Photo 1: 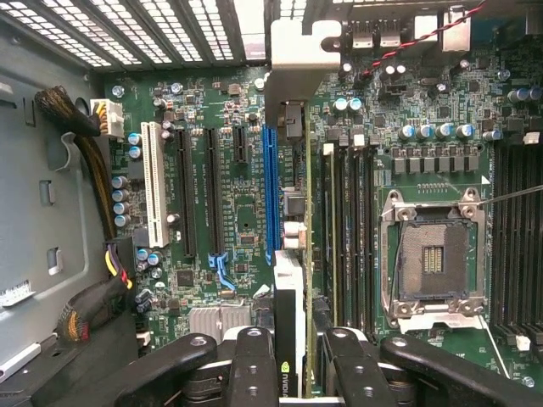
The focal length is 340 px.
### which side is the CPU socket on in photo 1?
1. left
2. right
2. right

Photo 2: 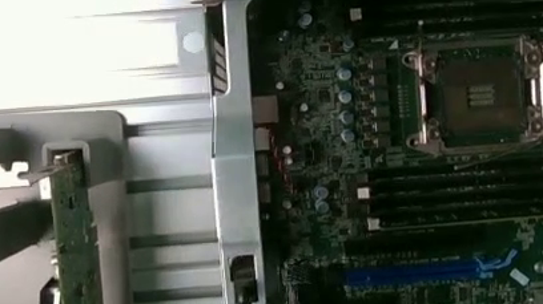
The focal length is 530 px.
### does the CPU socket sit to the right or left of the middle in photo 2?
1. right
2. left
1. right

